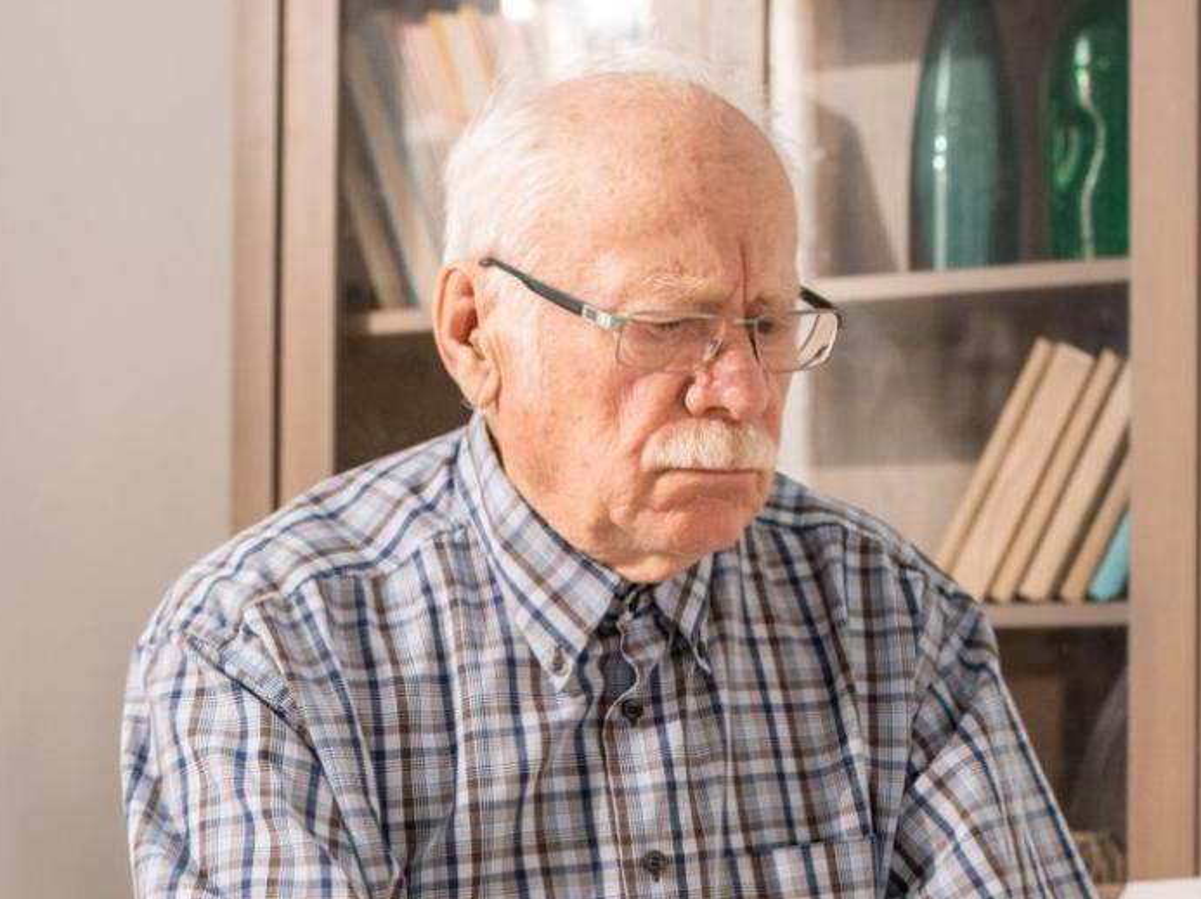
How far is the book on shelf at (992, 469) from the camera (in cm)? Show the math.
Opposite edges: (1051, 339), (941, 568)
Physical size ≈ 20.1 cm
Apparent size = sqrt((1051 - 941)^2 + (568 - 339)^2) = 254 px
Focal length ≈ 2860 px
Depth = focal length * physical size / apparent size = 2860 * 20.1 / 254 = 226.3 cm
